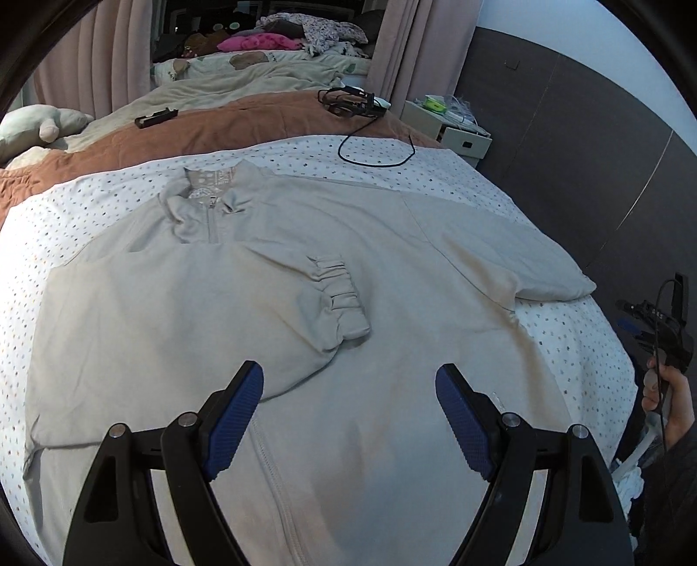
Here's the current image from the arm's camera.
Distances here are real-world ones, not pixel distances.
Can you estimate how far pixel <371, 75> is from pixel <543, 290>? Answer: Straight line: 1.401 metres.
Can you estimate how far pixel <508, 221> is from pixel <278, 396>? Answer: Around 0.533 metres, point to point.
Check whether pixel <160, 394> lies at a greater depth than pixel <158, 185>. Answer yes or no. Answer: No
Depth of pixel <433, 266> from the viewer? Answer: The camera is 0.355 metres from pixel <433, 266>.
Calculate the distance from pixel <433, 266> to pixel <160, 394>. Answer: Around 0.360 metres.
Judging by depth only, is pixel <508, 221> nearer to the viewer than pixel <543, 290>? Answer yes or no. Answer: No
